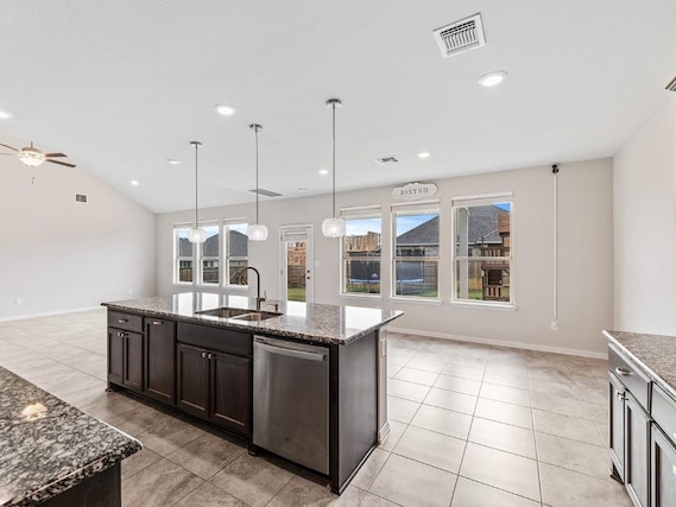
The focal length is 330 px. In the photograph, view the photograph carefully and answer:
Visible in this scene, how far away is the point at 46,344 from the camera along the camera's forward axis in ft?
15.6

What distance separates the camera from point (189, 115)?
129 inches

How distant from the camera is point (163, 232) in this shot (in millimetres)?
9207

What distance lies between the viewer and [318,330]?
207 centimetres

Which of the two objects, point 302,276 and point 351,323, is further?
point 302,276

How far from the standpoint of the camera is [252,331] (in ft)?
7.28

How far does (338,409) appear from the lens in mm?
1931

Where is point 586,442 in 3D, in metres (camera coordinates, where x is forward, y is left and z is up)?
(2.53, -1.83, -1.40)

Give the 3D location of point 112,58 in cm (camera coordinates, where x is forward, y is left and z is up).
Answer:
(234, 168, 145)

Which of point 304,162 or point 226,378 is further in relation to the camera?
point 304,162

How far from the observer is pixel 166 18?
1.94m

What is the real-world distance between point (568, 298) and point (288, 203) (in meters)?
5.20

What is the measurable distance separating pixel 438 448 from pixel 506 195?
388cm

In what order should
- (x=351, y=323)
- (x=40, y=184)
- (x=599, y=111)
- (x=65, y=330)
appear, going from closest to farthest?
(x=351, y=323) → (x=599, y=111) → (x=65, y=330) → (x=40, y=184)

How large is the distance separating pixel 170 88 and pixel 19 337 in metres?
5.28

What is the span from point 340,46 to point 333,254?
15.0 feet

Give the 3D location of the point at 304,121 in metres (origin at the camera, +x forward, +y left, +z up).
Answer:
(3.37, 0.35, 1.36)

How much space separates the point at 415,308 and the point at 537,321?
176 centimetres

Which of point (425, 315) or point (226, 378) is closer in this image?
point (226, 378)

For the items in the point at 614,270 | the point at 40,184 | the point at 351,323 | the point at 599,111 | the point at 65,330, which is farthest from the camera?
the point at 40,184

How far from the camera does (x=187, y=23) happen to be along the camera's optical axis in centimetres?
198

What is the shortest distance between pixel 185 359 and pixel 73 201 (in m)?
7.18

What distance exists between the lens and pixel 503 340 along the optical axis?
5063 mm
